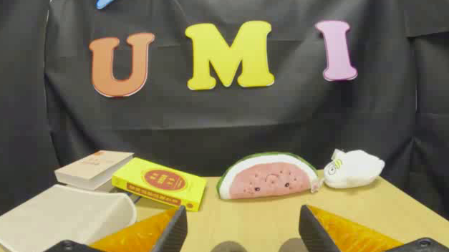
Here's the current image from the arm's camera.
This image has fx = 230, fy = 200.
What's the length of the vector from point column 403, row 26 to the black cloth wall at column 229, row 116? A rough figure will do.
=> Around 40 inches.
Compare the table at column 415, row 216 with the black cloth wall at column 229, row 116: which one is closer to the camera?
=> I'd say the table.
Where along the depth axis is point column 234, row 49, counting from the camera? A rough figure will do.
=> 36 inches, roughly.
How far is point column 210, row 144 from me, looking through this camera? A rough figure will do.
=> That's 38 inches.
